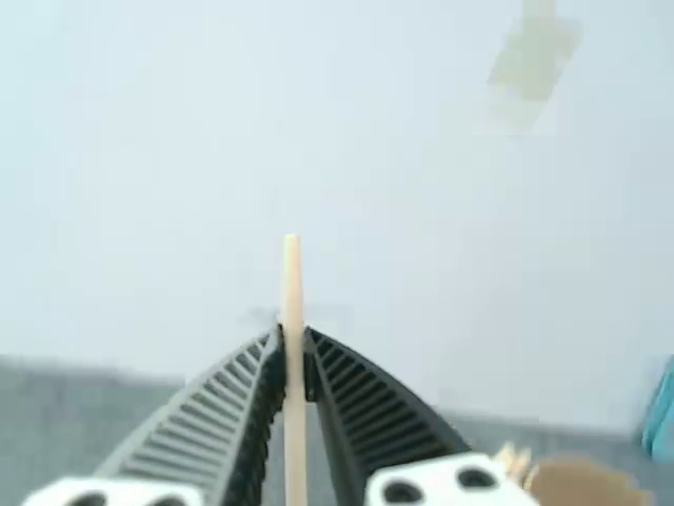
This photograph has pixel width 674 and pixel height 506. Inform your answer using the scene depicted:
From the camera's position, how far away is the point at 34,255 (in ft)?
1.56

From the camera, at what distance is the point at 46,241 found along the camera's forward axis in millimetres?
470

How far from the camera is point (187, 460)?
0.08 meters

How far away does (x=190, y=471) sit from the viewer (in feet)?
0.25
